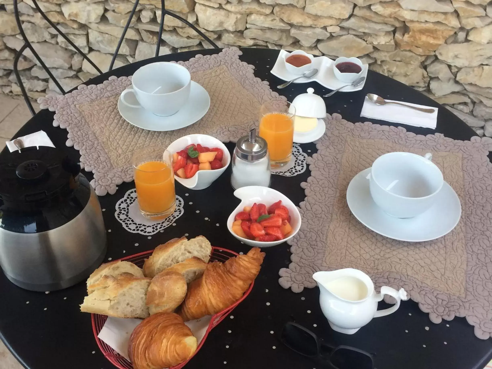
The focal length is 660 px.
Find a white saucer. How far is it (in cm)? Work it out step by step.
Location: (404, 227)
Opposite edges: (347, 202), (457, 223)
Size in pixels = √((457 − 347)² + (223 − 202)²) = 112 px
Real size ≈ 17.0 cm
Distance = focal length × real size ÷ size in pixels = 660 × 17.0 ÷ 112 = 100.2 cm
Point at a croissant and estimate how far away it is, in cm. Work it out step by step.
Location: (221, 285)
Opposite edges: (180, 315), (263, 252)
Size in pixels = √((263 − 180)² + (315 − 252)²) = 104 px
Real size ≈ 13.3 cm
Distance = focal length × real size ÷ size in pixels = 660 × 13.3 ÷ 104 = 84.4 cm
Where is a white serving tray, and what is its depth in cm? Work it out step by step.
Location: (320, 77)
Opposite edges: (274, 66), (364, 82)
Size in pixels = √((364 − 274)² + (82 − 66)²) = 91 px
Real size ≈ 18.1 cm
Distance = focal length × real size ÷ size in pixels = 660 × 18.1 ÷ 91 = 131.3 cm
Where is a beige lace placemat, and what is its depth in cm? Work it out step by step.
Location: (126, 137)
Opposite edges: (67, 141), (267, 84)
Size in pixels = √((267 − 67)² + (141 − 84)²) = 208 px
Real size ≈ 37.5 cm
Distance = focal length × real size ÷ size in pixels = 660 × 37.5 ÷ 208 = 119.0 cm
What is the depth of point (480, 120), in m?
1.74
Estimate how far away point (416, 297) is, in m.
0.91
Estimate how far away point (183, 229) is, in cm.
99.1
